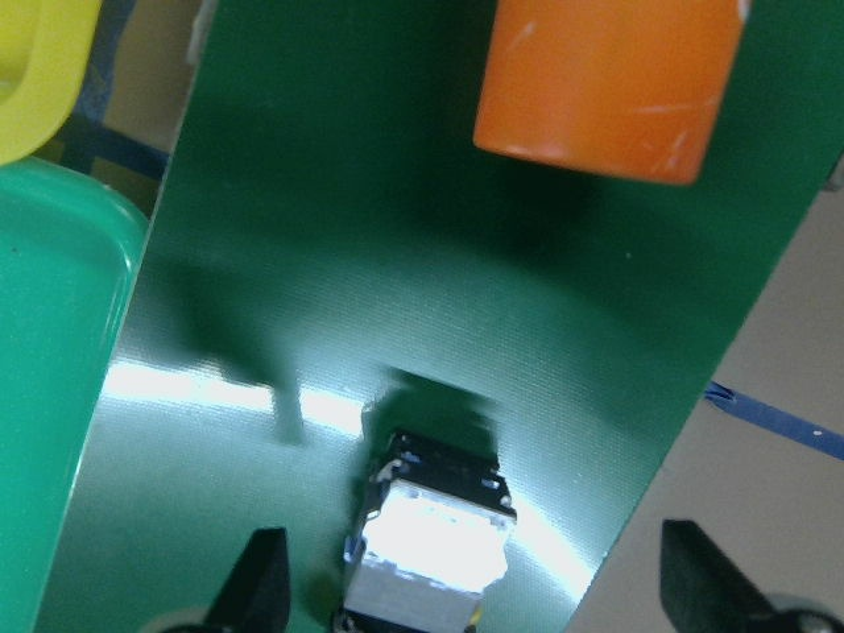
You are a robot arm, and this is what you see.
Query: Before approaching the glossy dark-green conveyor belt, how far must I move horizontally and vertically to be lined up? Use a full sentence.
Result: Move 0.029m to the left and 0.069m up to align with the glossy dark-green conveyor belt.
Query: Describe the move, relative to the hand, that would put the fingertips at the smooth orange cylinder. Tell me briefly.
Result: Approximately 0.016m to the right, 0.100m up and 0.053m back.
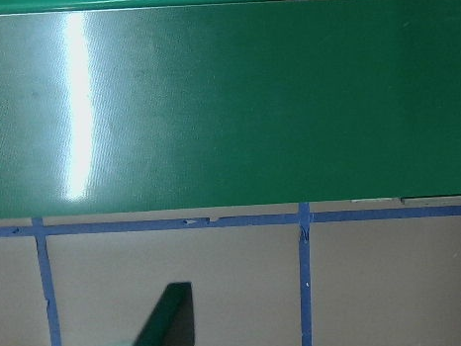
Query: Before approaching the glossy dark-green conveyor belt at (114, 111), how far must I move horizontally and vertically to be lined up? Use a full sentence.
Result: Move 0.144m to the left and 0.047m up to align with the glossy dark-green conveyor belt.
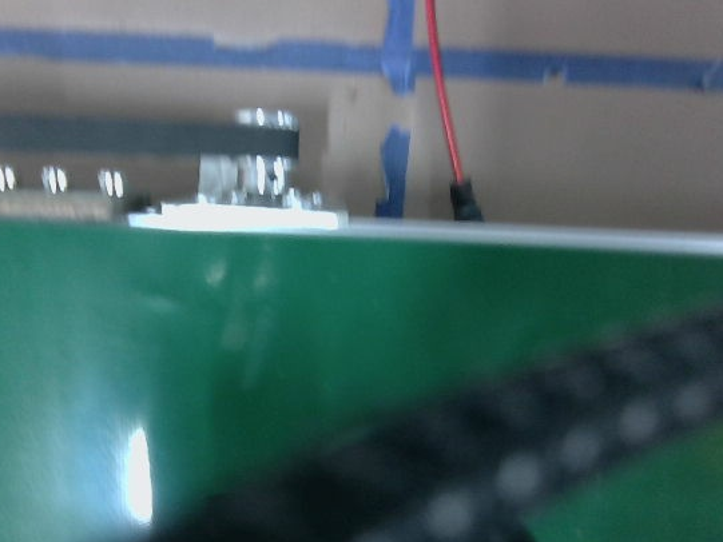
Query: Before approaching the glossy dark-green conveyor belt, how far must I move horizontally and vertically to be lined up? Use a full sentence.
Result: Move 0.072m to the left and 0.036m up to align with the glossy dark-green conveyor belt.
